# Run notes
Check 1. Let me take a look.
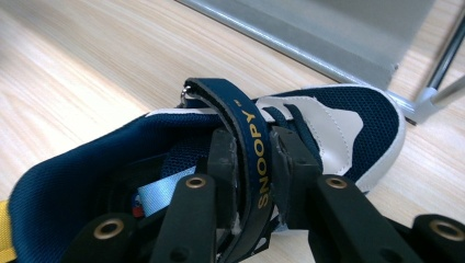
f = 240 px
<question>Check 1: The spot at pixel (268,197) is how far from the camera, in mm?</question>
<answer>roughly 87 millimeters</answer>
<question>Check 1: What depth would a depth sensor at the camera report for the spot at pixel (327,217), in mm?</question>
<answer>roughly 59 millimeters</answer>
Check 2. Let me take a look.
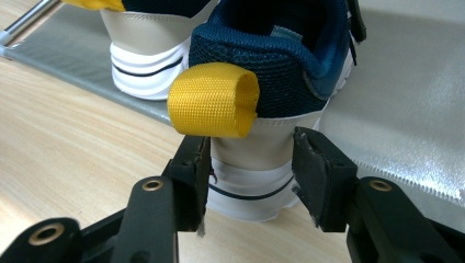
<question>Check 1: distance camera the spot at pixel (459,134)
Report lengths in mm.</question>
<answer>roughly 182 millimeters</answer>
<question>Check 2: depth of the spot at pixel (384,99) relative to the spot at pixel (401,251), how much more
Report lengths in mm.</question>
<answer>roughly 138 millimeters</answer>
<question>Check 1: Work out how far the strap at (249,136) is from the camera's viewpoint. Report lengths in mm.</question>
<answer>roughly 83 millimeters</answer>
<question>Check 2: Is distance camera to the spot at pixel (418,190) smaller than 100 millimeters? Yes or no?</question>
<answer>no</answer>
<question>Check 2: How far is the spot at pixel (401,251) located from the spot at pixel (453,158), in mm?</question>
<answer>roughly 159 millimeters</answer>
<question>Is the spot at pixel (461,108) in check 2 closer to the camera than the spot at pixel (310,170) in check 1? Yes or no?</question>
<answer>no</answer>
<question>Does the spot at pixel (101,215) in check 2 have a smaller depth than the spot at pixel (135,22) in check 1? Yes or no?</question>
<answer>yes</answer>
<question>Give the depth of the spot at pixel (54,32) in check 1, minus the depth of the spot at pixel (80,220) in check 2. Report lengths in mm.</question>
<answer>77 millimeters</answer>
